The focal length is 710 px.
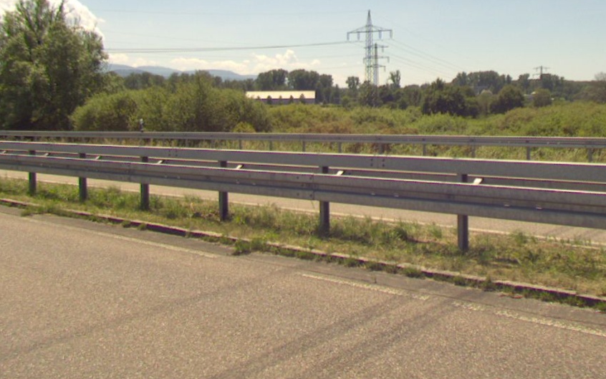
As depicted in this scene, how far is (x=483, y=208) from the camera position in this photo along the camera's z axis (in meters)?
6.76

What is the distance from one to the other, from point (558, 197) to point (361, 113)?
56.8m

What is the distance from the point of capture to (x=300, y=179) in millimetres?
8516

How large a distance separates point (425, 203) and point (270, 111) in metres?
55.0

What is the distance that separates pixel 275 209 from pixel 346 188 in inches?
98.1

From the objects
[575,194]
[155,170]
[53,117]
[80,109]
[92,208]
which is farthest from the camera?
[53,117]

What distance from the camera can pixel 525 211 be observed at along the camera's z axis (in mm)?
6439

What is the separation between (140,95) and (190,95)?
27.2ft

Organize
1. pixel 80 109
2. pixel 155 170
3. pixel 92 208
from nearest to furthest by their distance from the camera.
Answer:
1. pixel 155 170
2. pixel 92 208
3. pixel 80 109

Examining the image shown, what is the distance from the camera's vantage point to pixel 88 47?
70611 mm

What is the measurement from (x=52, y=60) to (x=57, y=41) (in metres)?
1.63

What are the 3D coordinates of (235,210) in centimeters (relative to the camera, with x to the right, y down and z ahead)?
(-97, 29, 1060)

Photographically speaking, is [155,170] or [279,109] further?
[279,109]

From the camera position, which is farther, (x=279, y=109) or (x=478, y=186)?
(x=279, y=109)

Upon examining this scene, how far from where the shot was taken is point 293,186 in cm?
871

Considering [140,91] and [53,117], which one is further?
[53,117]

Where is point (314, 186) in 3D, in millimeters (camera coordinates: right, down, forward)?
(142, -39, 8447)

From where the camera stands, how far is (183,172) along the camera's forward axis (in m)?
10.2

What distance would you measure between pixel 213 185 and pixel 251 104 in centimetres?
4658

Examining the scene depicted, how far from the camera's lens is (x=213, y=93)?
50.7 m

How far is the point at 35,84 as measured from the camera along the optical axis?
2402 inches

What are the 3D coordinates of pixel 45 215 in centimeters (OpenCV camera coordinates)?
(-395, 36, 1146)

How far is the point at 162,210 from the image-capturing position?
11577 mm
